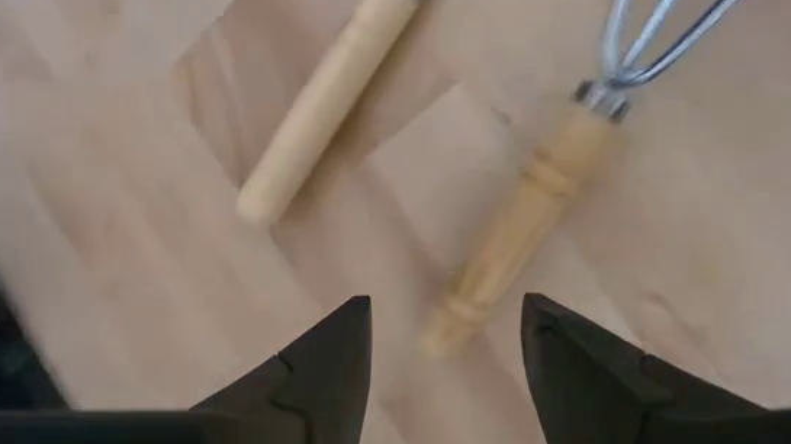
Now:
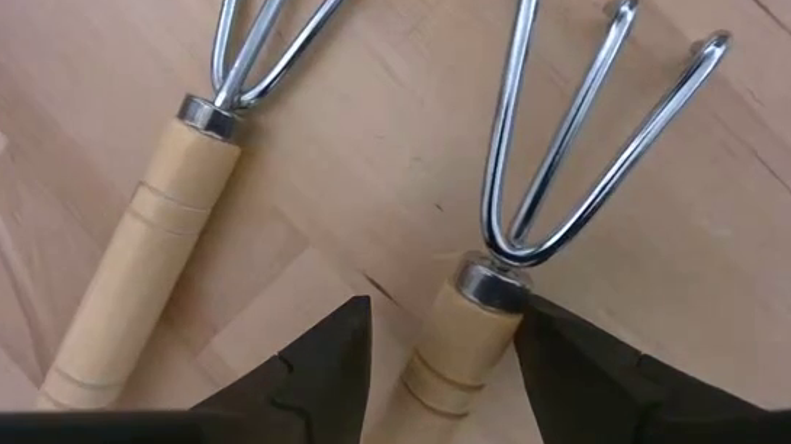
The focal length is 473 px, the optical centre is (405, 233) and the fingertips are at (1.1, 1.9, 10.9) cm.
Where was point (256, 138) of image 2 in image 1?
out of view
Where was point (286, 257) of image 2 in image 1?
[438, 91]
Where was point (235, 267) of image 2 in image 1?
[398, 97]
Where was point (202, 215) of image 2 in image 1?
[386, 47]
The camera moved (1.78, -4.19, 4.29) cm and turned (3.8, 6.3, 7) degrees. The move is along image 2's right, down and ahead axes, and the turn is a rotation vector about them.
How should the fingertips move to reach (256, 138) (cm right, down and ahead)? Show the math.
Same point in image 1: out of view, so can't triangulate
Estimated depth ~ 11.4 cm
Right of the camera = (x - centre x) * depth / focal length = (256 - 405) * 11.4 / 473 = -3.6 cm
Down from the camera = (y - centre y) * depth / focal length = (138 - 233) * 11.4 / 473 = -2.3 cm
From the fingertips = (right, down, depth) - fingertips = (-3.6, -2.3, 11.4) - (1.1, 1.9, 10.9) = (-4.7, -4.2, 0.5) cm
Is that point where the fingertips would close? no
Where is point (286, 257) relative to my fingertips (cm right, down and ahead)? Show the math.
Same point in image 1: (438, 91)
Lens distortion: small
Corrected for the turn = (438, 91) rotated by (-3.8, -6.3, -7) degrees = (371, 125)
Parallax in y = 125 - 257 = -132 px
Pixels from centre = 125 - 233 = -108 px
Depth = (focal length * move down - pixels from centre * move ahead) / parallax = (473 * (-4.19) - (-108) * 4.29) / (-132) = (-1981.87 - (-463.32)) / (-132) = -1518.55 / (-132) = 11.5 cm
Right of the camera = (x - centre x) * depth / focal length = (286 - 405) * 11.5 / 473 = -2.9 cm
Down from the camera = (y - centre y) * depth / focal length = (257 - 233) * 11.5 / 473 = 0.6 cm
From the fingertips = (right, down, depth) - fingertips = (-2.9, 0.6, 11.5) - (1.1, 1.9, 10.9) = (-4.0, -1.3, 0.6) cm
Is that point where the fingertips would close? maybe
